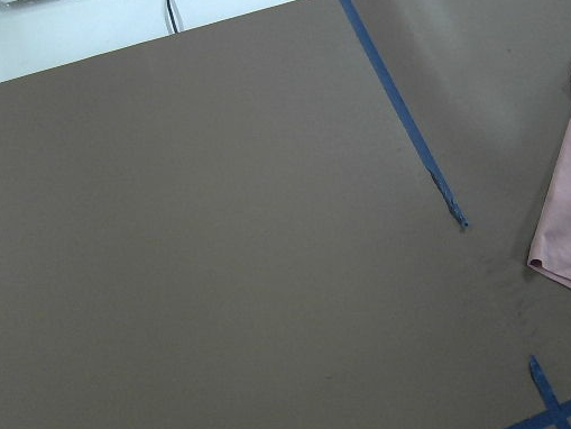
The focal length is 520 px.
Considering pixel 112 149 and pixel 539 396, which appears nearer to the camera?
pixel 539 396

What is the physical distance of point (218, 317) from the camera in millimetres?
387

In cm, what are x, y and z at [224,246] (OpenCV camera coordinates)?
(-4.7, 2.5, 40.6)

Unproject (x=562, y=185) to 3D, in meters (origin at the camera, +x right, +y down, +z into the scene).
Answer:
(0.229, -0.024, 0.437)

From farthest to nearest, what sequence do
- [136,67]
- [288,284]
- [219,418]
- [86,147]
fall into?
[136,67] → [86,147] → [288,284] → [219,418]

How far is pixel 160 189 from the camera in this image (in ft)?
1.376

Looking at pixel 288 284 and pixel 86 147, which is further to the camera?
pixel 86 147

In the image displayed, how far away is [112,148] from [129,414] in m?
0.209

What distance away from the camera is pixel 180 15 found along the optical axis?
0.596 m

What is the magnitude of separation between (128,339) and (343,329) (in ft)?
0.520

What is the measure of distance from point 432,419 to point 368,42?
321mm

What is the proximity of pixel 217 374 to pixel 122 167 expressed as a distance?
18.2 centimetres

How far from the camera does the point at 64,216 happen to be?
0.407 metres

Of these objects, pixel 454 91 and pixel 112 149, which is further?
pixel 454 91

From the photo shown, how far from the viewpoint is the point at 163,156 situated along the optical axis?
1.408 feet

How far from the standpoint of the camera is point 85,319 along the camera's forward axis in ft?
1.252

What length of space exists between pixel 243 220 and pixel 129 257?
93 millimetres

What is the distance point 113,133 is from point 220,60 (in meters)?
0.114

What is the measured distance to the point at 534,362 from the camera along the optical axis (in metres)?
0.387

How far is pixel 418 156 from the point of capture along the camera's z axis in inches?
17.37

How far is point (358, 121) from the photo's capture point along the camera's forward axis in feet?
1.475

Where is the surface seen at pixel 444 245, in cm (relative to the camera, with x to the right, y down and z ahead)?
(12.6, 2.4, 41.6)

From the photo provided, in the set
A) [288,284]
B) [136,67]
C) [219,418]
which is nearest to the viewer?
[219,418]
